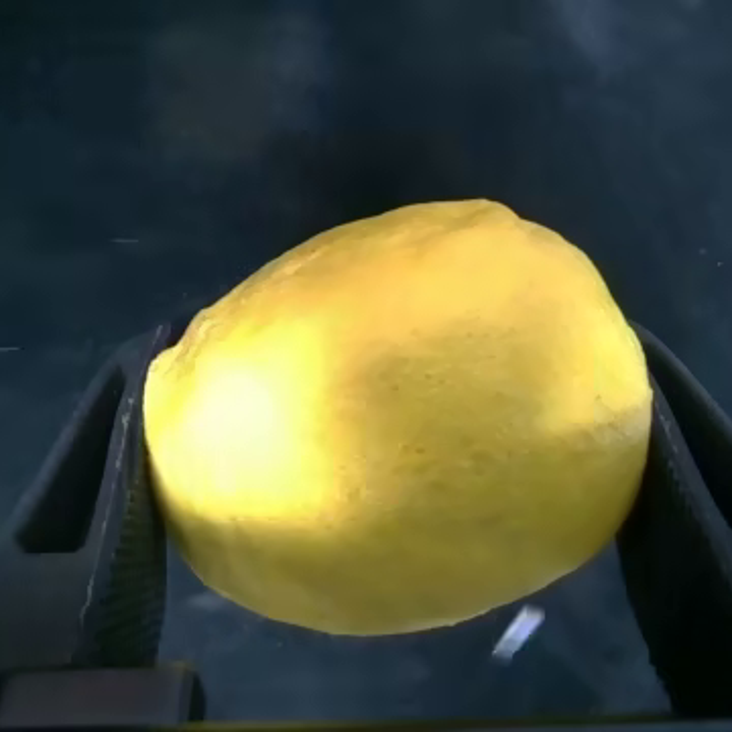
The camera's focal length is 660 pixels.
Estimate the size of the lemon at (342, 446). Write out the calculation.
Real span: about 6.8 cm
Edge pixels: (164, 518), (631, 331)
Span in pixels = sqrt((631 - 164)^2 + (518 - 331)^2) = 503 px
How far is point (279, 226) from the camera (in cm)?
15.6
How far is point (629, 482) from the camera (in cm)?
8.7
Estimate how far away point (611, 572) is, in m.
0.224
